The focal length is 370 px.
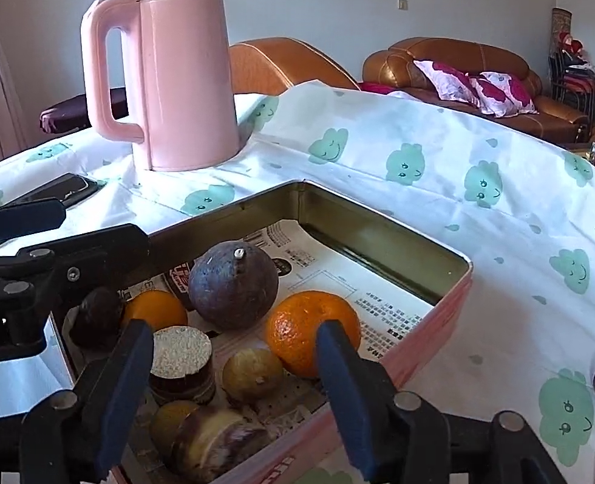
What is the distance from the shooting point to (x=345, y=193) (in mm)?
360

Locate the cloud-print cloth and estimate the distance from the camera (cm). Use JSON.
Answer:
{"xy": [501, 226], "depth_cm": 31.6}

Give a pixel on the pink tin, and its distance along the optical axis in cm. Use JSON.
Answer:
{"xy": [441, 326], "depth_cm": 17.8}

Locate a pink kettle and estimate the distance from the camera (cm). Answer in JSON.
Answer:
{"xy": [180, 80], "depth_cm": 36.4}

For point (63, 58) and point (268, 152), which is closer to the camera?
point (268, 152)

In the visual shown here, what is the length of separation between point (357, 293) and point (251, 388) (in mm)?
106

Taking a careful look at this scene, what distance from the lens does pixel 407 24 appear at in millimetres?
2521

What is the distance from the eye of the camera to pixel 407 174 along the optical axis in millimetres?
395

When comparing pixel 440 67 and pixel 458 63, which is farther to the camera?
pixel 458 63

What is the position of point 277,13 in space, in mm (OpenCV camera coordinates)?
(-79, -1507, 2146)

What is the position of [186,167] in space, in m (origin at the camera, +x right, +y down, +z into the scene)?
(-0.126, -0.086, 0.408)

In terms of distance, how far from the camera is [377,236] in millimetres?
245

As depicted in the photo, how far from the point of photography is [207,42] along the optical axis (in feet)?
1.180

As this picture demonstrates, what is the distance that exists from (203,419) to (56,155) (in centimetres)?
41.4

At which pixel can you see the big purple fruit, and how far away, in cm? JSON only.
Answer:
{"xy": [234, 287], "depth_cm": 18.5}

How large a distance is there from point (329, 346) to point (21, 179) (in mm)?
427

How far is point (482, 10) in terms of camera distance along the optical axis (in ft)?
8.759

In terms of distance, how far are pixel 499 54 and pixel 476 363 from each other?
3.530 m

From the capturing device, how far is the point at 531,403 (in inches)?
6.49

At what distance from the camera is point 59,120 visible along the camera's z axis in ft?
4.848
